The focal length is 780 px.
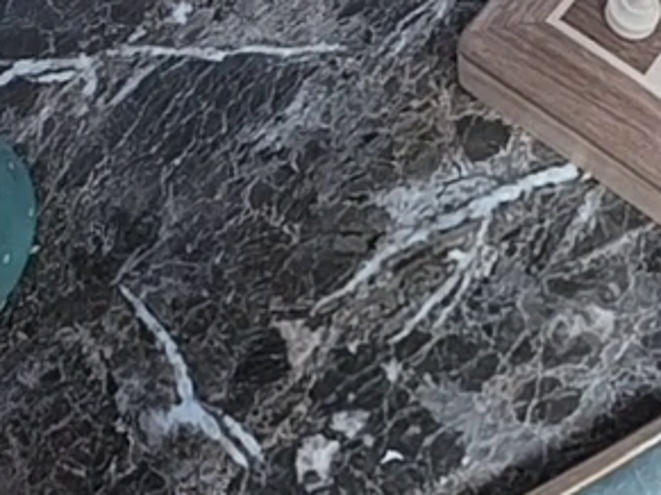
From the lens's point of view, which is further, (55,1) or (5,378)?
(55,1)

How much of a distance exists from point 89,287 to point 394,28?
0.13 m

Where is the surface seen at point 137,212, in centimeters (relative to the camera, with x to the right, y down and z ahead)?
(-6.4, -1.1, 25.4)

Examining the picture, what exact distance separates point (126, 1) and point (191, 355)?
13.4 cm

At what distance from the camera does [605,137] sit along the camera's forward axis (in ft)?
0.69

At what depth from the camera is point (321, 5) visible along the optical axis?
0.26 metres

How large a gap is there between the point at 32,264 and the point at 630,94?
0.658 feet

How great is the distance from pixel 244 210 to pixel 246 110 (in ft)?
0.11

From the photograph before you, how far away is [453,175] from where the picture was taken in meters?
0.24

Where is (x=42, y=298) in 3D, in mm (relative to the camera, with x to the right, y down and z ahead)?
(-98, 17, 253)

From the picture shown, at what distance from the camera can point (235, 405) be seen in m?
0.23

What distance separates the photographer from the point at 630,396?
21.5 cm

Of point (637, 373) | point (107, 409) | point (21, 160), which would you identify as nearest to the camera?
point (637, 373)

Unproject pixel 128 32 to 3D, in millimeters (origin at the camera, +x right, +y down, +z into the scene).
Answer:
(-75, -77, 273)

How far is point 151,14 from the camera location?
27.3 centimetres

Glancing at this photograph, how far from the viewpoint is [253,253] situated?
0.24m

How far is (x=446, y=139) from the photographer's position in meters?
0.24

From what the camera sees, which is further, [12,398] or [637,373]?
[12,398]

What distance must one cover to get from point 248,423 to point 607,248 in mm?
121

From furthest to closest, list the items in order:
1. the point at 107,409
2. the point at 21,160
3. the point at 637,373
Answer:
the point at 21,160 > the point at 107,409 > the point at 637,373

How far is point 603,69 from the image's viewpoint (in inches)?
8.42

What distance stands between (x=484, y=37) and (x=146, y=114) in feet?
0.39

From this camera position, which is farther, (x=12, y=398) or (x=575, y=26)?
(x=12, y=398)
